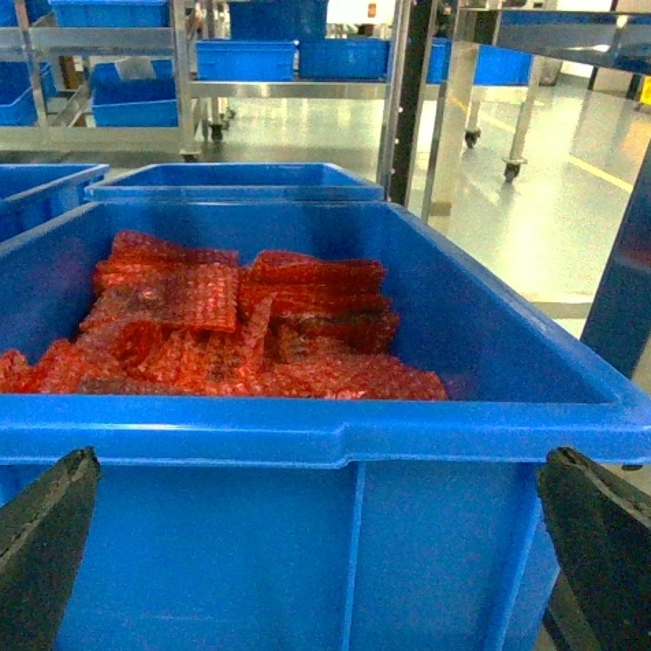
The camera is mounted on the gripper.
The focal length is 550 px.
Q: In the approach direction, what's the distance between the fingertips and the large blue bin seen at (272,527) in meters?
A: 0.071 m
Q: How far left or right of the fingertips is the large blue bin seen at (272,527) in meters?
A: 0.007 m to the left
